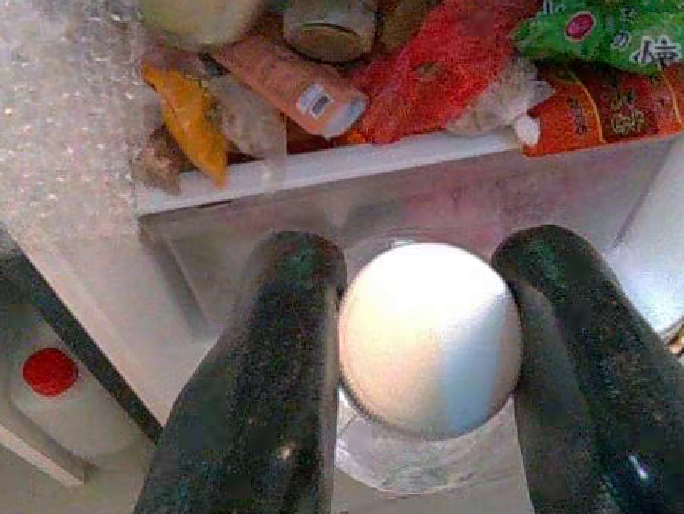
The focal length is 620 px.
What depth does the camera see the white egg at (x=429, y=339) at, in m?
0.084 m
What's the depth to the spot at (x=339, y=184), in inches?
21.4 in
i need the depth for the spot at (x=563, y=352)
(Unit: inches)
2.8 in
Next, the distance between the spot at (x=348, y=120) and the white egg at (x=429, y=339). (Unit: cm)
46.3 cm
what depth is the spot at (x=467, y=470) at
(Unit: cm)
9.7 cm
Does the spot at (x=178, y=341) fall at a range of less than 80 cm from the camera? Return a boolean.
True
